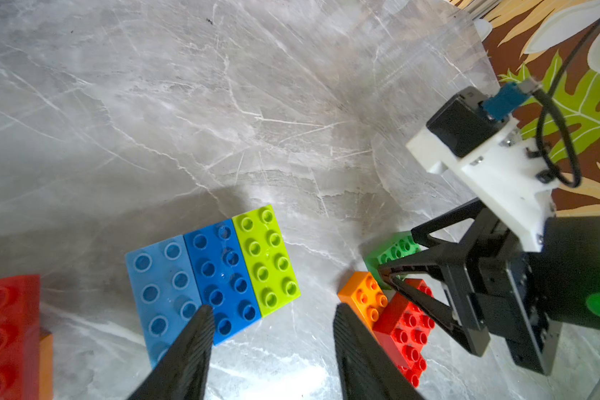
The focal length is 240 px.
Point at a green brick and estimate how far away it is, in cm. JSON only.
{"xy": [262, 243], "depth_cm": 16.7}
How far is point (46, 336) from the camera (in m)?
0.133
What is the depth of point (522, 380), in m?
0.308
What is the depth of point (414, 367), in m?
0.209
